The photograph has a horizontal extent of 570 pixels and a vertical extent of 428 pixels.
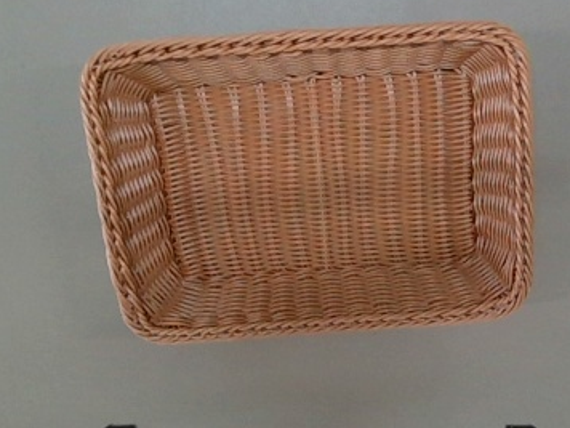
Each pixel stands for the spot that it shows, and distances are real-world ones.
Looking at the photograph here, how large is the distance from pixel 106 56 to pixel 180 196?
136 mm

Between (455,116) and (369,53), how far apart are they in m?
0.101

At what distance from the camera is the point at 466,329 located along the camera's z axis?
1.882 feet

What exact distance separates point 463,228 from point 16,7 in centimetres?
42.2

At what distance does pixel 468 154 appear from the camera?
53.2 cm

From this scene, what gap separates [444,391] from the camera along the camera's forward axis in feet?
1.939

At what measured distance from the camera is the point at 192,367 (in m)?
0.604

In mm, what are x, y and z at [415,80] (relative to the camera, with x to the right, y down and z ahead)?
(112, -113, 519)

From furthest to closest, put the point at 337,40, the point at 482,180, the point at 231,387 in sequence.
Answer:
the point at 231,387 → the point at 482,180 → the point at 337,40

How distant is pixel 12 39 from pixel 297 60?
24.2cm

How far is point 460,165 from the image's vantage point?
53.5cm

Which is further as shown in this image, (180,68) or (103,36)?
(103,36)

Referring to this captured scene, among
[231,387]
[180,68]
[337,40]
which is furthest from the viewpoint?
[231,387]

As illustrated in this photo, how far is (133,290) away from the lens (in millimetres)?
525

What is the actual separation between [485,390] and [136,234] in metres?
0.357

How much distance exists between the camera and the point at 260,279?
0.569 metres

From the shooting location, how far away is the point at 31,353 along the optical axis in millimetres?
612

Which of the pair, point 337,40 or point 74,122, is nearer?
point 337,40

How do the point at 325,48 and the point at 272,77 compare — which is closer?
the point at 325,48

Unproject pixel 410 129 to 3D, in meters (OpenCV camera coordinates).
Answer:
(0.110, -0.074, 0.529)

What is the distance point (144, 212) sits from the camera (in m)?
0.539

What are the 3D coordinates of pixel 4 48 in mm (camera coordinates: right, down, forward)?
(-231, -137, 543)

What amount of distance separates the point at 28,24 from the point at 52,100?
0.207ft
